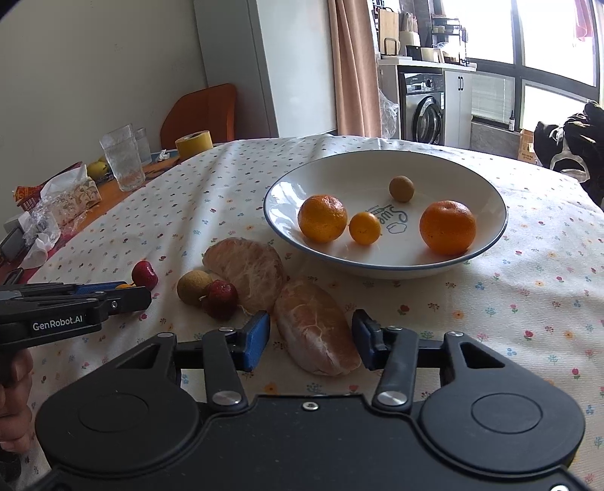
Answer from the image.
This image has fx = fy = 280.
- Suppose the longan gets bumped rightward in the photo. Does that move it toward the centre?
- No
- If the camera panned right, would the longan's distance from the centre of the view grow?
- No
